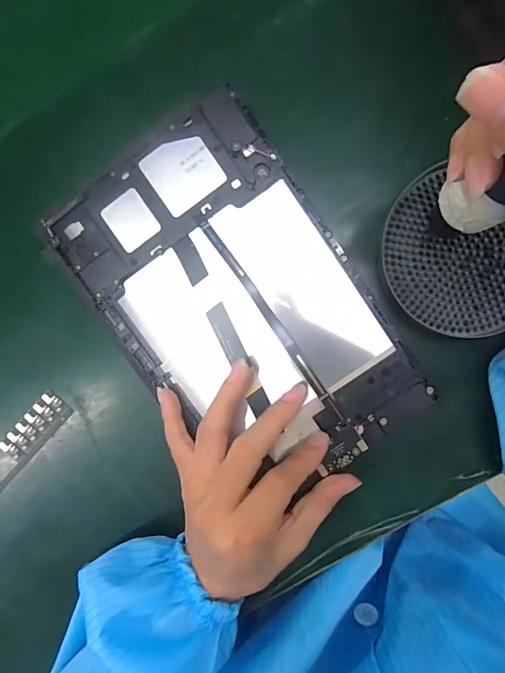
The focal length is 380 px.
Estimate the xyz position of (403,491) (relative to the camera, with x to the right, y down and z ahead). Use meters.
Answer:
(0.114, 0.117, 0.270)

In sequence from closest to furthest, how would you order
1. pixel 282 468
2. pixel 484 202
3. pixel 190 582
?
pixel 484 202
pixel 282 468
pixel 190 582

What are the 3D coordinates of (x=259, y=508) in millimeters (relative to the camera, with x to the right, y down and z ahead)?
(4, 92, 195)

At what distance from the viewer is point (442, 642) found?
0.208m

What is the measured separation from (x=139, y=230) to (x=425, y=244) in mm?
188

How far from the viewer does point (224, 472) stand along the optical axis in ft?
0.675

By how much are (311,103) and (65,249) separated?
0.618ft

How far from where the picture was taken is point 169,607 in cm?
22.3

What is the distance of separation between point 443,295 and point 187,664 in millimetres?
282

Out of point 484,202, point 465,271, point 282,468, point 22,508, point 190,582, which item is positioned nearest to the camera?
point 484,202

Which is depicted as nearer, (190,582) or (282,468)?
(282,468)

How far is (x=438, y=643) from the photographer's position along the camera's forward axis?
0.683ft

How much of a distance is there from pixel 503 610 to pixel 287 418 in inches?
7.61

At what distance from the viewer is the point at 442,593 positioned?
0.853 ft

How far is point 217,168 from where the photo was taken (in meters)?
0.243

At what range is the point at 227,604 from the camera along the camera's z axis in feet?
0.737

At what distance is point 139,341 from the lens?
249 mm

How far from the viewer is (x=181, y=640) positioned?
0.216 m

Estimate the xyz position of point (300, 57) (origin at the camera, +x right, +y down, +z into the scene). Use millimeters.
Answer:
(33, -187, 264)

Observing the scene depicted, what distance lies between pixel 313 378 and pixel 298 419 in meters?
0.032

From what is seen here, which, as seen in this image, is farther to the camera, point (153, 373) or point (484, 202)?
point (153, 373)

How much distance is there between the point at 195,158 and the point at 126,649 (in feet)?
0.969

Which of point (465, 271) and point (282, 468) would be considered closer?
point (282, 468)
